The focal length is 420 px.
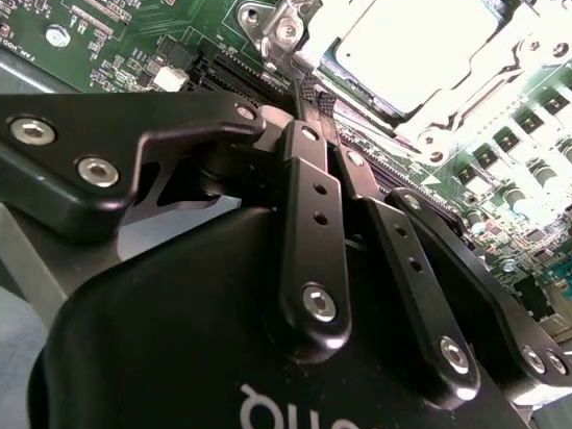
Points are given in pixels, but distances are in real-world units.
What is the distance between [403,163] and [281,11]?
8.2cm

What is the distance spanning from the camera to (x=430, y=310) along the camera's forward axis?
85 millimetres

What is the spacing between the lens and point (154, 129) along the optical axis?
3.52 inches

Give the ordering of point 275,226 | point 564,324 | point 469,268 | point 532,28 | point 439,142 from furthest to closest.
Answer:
1. point 564,324
2. point 439,142
3. point 532,28
4. point 469,268
5. point 275,226

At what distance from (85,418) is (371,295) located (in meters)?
0.061

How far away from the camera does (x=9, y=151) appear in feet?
0.217

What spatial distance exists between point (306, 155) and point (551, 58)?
0.338 feet

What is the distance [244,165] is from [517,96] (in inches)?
4.46

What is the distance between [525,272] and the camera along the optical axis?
0.735 ft

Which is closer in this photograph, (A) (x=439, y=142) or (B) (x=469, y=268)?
(B) (x=469, y=268)

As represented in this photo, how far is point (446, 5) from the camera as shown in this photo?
13.1 cm

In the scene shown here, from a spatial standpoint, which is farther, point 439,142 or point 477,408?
point 439,142

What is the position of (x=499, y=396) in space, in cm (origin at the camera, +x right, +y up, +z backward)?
(4.4, -3.8, -8.7)

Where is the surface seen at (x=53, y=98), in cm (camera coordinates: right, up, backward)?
(-4.7, 2.3, -8.0)

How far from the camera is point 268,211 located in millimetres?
96

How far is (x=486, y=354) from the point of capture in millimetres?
98

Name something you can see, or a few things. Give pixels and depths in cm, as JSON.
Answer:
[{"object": "cpu", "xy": [416, 25], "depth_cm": 13.5}]

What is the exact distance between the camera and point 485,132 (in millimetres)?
168
